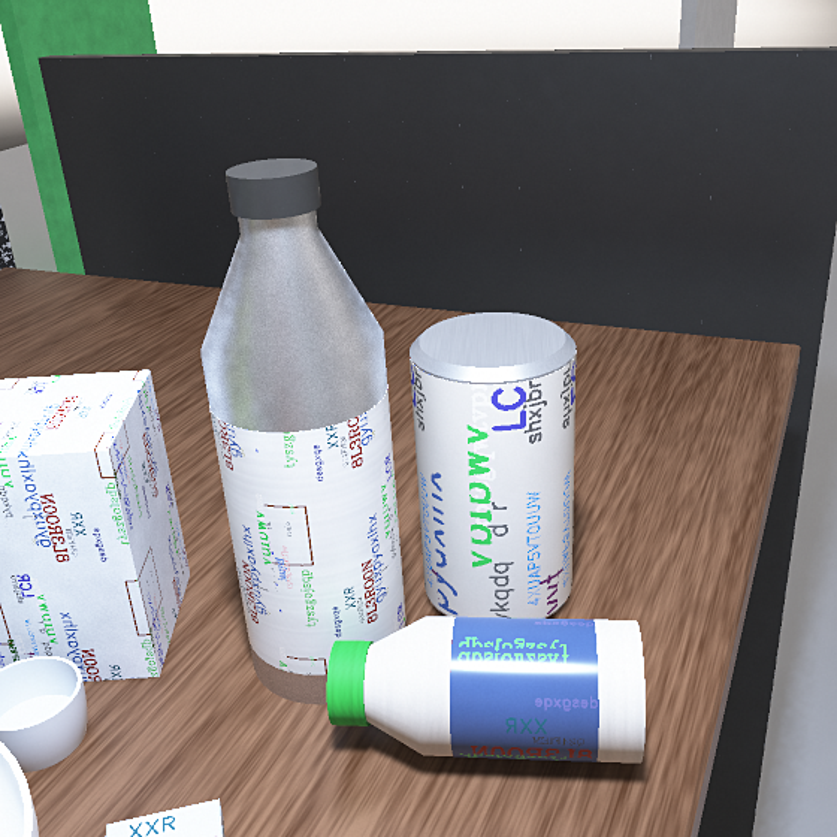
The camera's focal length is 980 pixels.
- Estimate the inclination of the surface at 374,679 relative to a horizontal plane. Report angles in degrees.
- ~50°.
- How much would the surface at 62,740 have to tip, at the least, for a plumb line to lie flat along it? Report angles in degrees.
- ~8°.
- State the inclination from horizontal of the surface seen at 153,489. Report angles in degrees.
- ~90°.
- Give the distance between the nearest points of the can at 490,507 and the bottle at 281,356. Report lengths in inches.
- ~0.6 inches.
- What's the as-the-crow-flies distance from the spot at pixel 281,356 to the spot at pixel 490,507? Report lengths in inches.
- ~4.4 inches.
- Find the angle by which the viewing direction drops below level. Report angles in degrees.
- ~27°.
